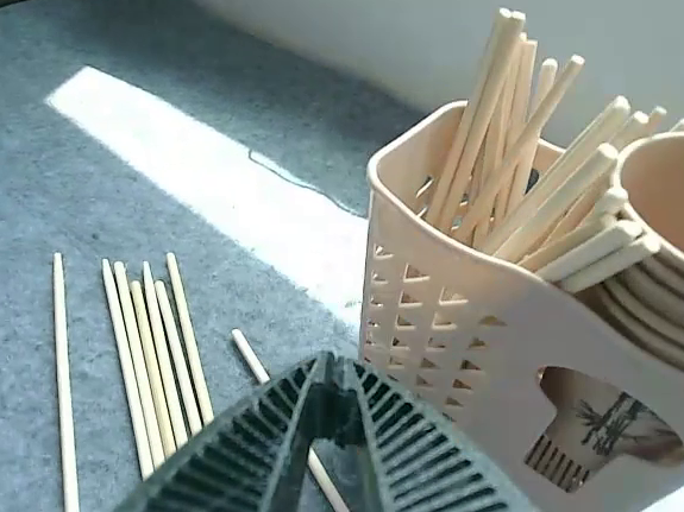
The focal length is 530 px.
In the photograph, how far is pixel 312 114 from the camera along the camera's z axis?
1.590ft

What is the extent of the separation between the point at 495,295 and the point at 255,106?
37.5cm

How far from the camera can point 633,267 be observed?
0.438ft

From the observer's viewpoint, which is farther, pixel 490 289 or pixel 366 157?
pixel 366 157

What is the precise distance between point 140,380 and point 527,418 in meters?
0.20

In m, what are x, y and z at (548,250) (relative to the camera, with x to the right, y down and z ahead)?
(0.059, -0.002, 0.151)

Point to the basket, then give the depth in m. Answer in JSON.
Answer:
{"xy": [452, 335], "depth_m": 0.196}

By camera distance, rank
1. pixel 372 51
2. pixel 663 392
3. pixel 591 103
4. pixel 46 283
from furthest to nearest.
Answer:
1. pixel 372 51
2. pixel 591 103
3. pixel 46 283
4. pixel 663 392

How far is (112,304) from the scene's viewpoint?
12.74 inches

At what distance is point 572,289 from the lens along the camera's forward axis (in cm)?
14.6

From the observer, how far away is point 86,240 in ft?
1.20

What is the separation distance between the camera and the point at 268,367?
30.3 centimetres

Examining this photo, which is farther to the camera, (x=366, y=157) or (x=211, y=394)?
(x=366, y=157)

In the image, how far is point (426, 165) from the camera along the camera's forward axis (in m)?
0.21

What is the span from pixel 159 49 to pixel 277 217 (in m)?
0.27

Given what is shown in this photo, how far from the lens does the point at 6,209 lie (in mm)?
380

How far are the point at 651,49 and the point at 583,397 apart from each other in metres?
0.29

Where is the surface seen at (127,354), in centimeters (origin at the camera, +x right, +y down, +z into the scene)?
(-11.7, 5.4, 30.1)
